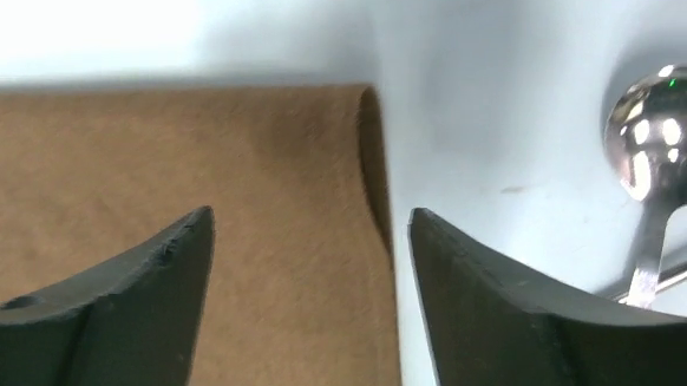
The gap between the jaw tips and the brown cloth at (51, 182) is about 0.211 meters.
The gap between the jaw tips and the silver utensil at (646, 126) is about 0.108 meters.
